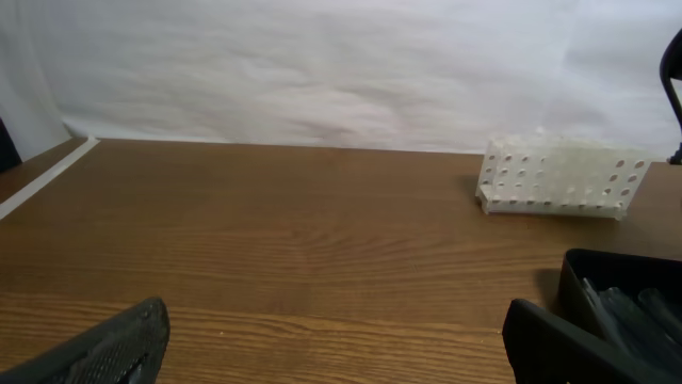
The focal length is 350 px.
<question>Which one is deeper in the image, the spot at (308,161) or the spot at (322,212)?</question>
<answer>spot at (308,161)</answer>
<question>Which one is deeper in the image, the spot at (82,308) or the spot at (567,113)?</question>
<answer>spot at (567,113)</answer>
<question>Which one is deeper in the image, the spot at (256,120) or the spot at (428,18)?</question>
<answer>spot at (256,120)</answer>
<question>How far does the camera sit from the spot at (78,30)? Answer in millimeters.</question>
<answer>579</answer>
<question>Based on this photo, what's the distance between the spot at (428,18) and the spot at (78,30)? Answer in millimeters.</question>
<answer>581</answer>
<question>Now find how far the spot at (82,308) is from the spot at (308,161). Answer in millimeters.</question>
<answer>367</answer>
